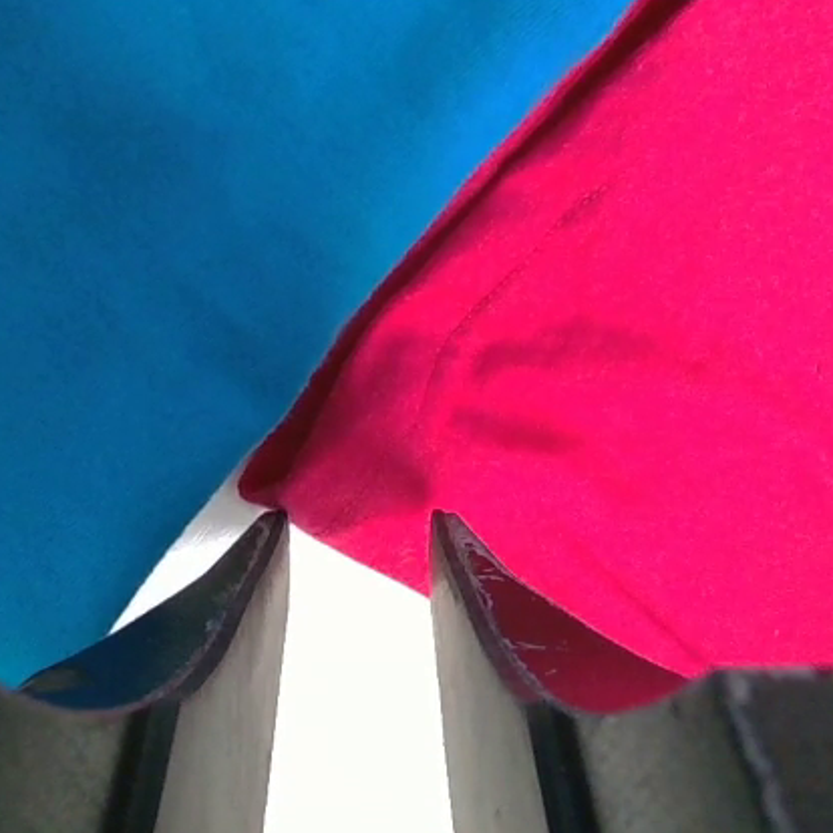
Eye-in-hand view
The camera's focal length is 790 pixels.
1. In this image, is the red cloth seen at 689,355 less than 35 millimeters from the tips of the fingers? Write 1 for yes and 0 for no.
0
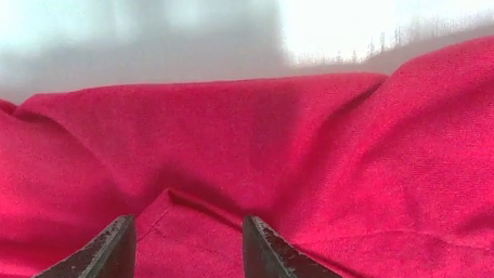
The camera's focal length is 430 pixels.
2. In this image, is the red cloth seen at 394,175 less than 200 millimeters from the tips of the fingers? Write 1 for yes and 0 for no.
1
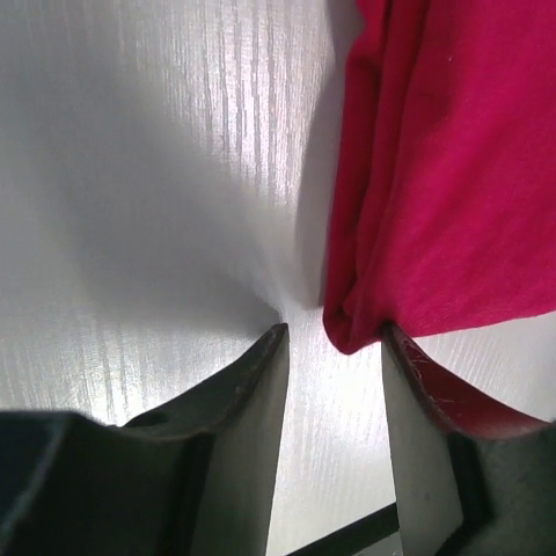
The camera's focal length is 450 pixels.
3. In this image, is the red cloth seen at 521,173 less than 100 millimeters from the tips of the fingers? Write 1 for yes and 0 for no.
1
